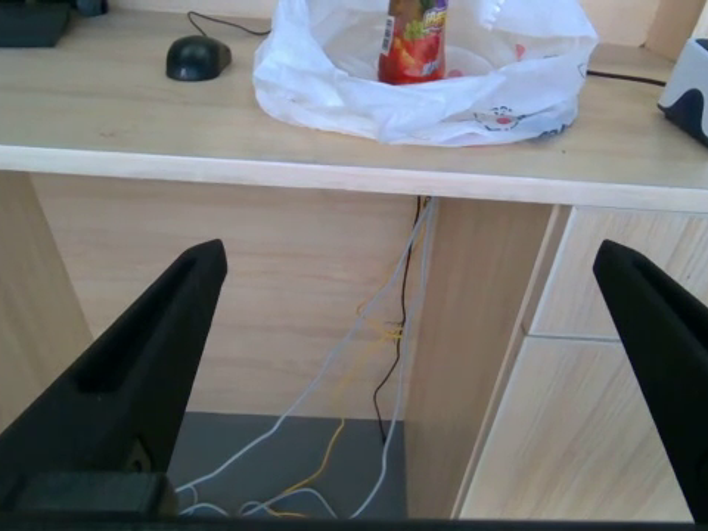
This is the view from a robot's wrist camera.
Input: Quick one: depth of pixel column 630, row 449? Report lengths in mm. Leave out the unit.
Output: 516
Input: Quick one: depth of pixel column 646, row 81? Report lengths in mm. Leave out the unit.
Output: 541
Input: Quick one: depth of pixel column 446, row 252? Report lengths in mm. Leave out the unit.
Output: 763
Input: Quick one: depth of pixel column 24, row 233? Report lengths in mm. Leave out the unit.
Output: 871
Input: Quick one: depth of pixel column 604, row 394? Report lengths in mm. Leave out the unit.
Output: 473
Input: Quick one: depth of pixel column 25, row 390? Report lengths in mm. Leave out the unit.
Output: 910
